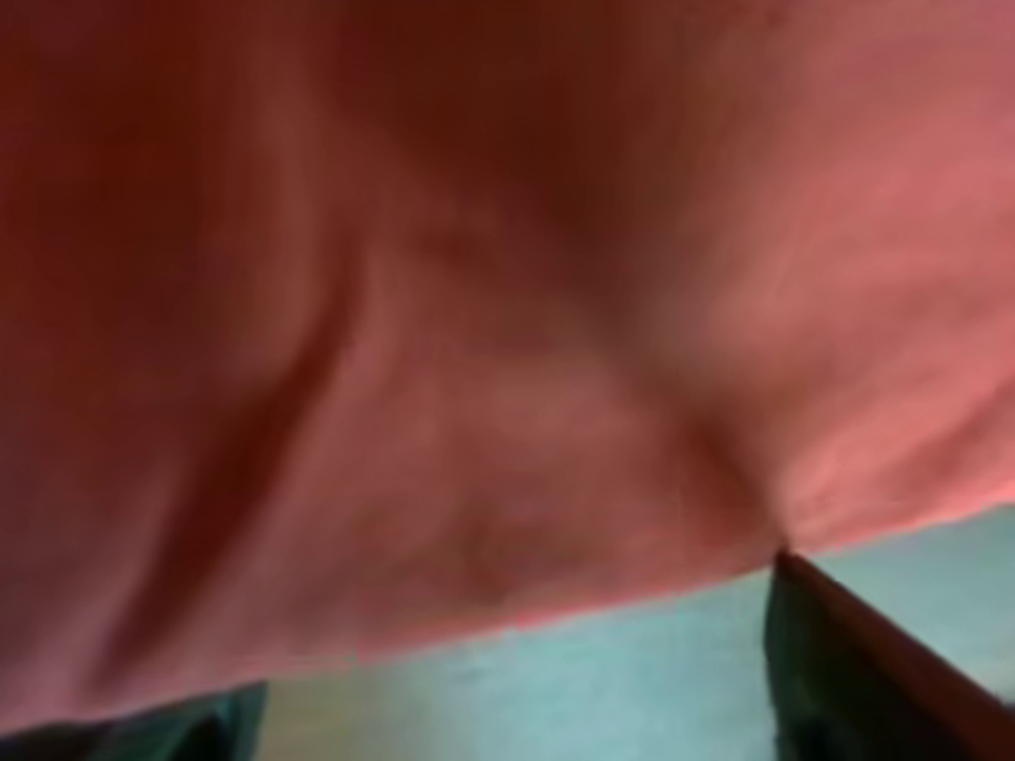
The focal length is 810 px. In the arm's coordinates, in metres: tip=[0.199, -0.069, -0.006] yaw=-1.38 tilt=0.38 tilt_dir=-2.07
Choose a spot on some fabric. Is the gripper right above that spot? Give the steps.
Fabric: pixel (412, 240)
Where the gripper would land: (490, 532)
Error right in the image ≈ -0.007 m
Error up in the image ≈ 0.045 m
Image right, in the arm's axes = (cos(yaw), sin(yaw)) = (cos(-1.38), sin(-1.38)) = (0.190, -0.982)
Image up, in the arm's axes = (-sin(yaw), cos(yaw)) = (0.982, 0.190)
Move = error right × image right + error up × image up = -0.007 × (0.190, -0.982) + 0.045 × (0.982, 0.190) = (0.043, 0.015) m
Goal = tip + move = (0.199, -0.069) + (0.043, 0.015) = (0.242, -0.054) m
Distance to move = √(0.043² + 0.015²) = 0.046 m
Lined up (within 0.02 m)? 0.046 ≥ 0.02, so no
